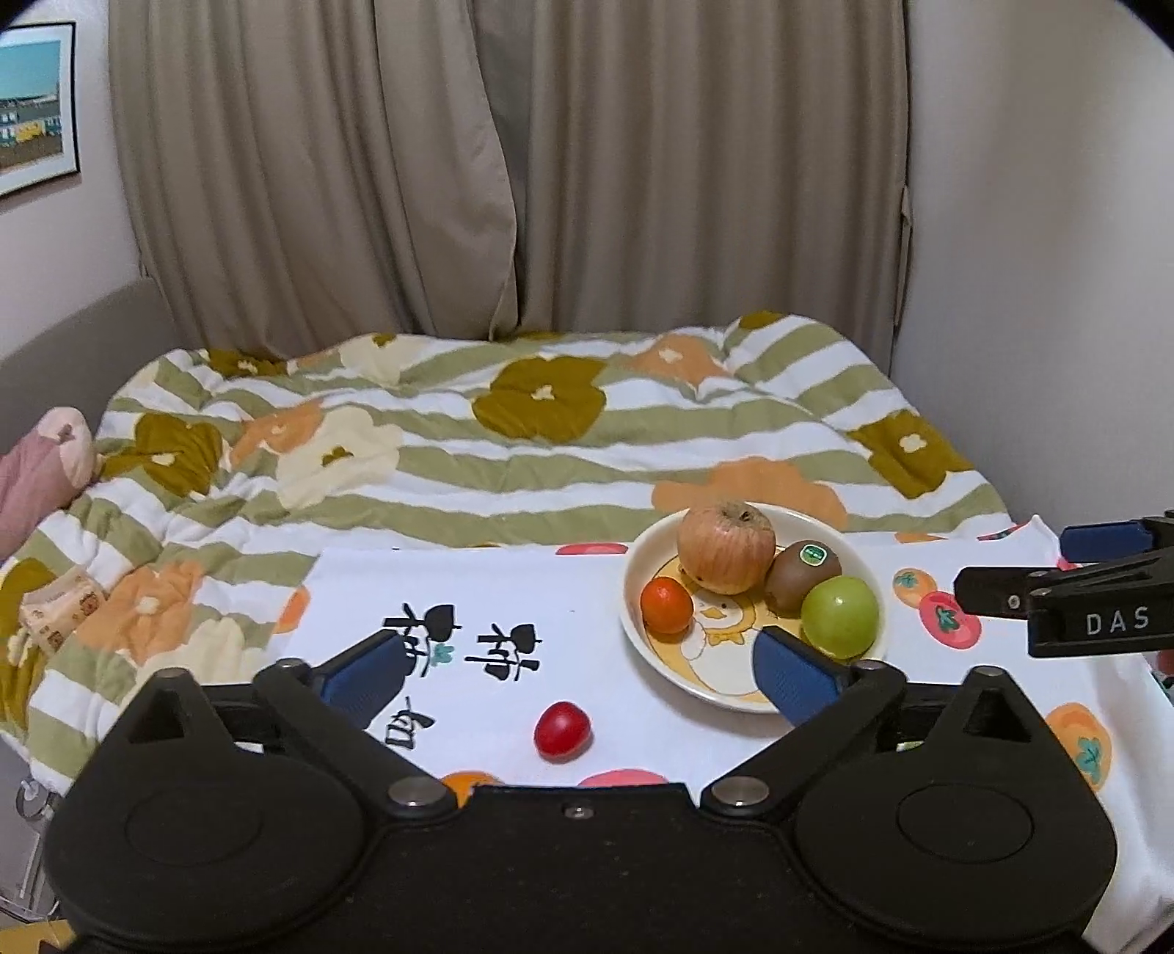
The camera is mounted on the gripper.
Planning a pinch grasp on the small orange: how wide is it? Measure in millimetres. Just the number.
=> 36
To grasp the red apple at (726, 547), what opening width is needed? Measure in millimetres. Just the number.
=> 71
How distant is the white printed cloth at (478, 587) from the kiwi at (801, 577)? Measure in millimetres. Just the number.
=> 246
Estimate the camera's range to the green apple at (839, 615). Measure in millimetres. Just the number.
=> 322
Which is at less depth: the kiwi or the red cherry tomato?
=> red cherry tomato
